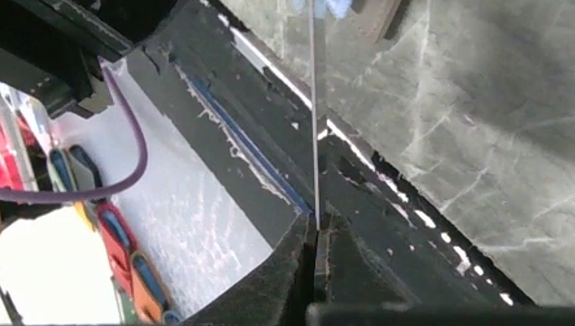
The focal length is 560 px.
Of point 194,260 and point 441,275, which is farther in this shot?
point 194,260

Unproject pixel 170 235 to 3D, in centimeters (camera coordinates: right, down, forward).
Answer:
(-10.7, 6.7, 53.9)

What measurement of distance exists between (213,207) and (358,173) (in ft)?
0.607

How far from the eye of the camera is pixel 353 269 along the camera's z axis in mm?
101

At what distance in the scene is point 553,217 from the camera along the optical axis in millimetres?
167

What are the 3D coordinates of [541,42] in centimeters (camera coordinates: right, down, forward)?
(7.1, -3.4, 15.0)

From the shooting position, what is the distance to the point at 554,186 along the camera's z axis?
0.163m

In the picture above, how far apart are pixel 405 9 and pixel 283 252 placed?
11.3cm

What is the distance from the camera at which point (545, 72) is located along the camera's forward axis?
0.153m

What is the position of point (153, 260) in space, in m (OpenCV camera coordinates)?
(-0.144, 0.106, 0.633)

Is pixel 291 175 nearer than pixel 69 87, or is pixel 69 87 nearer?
pixel 69 87

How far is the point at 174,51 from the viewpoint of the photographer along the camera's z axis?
37.2 cm

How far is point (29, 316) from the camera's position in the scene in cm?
276.8

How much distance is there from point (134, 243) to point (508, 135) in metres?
0.574

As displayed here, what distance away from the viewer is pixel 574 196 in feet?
0.518

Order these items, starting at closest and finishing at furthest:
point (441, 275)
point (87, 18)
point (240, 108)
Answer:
point (87, 18), point (441, 275), point (240, 108)

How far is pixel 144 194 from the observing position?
56.3cm

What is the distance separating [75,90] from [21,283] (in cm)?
295.8

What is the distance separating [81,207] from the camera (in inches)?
31.58

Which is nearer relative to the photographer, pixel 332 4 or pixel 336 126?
pixel 332 4

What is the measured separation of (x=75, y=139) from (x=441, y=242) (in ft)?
2.141

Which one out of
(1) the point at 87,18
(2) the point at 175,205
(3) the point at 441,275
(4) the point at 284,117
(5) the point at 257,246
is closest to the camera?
(1) the point at 87,18

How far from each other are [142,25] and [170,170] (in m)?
0.295
